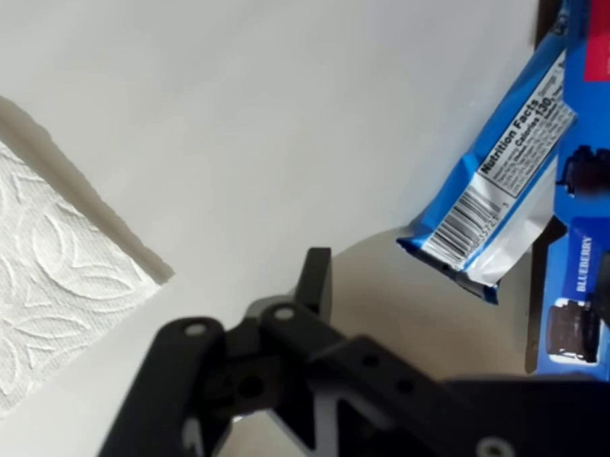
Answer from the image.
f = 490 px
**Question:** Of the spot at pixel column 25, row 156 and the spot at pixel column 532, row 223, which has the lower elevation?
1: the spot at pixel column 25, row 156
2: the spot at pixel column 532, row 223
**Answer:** 1

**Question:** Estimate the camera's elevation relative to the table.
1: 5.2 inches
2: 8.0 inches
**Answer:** 2

